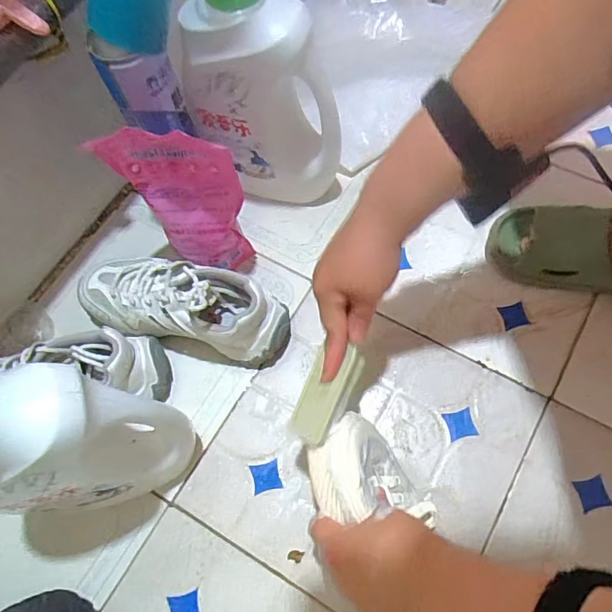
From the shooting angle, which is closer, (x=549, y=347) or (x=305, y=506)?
(x=305, y=506)

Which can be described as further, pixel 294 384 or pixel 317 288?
pixel 294 384

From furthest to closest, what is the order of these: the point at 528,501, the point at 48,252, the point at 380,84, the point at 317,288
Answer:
1. the point at 380,84
2. the point at 48,252
3. the point at 528,501
4. the point at 317,288

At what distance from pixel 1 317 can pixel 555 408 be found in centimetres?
64.4

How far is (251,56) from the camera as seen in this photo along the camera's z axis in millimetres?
448

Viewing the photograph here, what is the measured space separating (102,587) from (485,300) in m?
0.521

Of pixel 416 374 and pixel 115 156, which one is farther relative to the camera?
pixel 416 374

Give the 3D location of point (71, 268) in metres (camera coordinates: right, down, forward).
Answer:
(-0.301, -0.046, 0.616)

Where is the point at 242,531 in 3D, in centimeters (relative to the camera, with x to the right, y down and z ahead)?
(-6.6, 23.5, 47.0)

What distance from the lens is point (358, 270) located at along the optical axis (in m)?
0.365

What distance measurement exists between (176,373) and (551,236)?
0.464 metres

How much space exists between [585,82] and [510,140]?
1.89 inches

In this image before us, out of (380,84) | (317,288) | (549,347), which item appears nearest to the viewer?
(317,288)

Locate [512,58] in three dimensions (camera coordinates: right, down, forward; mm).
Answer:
(118, -140, 277)

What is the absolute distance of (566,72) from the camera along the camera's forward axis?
0.274 metres

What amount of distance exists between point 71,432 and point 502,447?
410 mm

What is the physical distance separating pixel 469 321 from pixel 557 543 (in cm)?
24.9

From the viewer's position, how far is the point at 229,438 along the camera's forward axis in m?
0.512

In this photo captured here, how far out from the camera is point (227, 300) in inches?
21.53

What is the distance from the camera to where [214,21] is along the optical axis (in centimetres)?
43.5

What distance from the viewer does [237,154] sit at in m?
0.574

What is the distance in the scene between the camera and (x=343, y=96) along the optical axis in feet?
2.135

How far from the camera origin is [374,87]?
661 millimetres
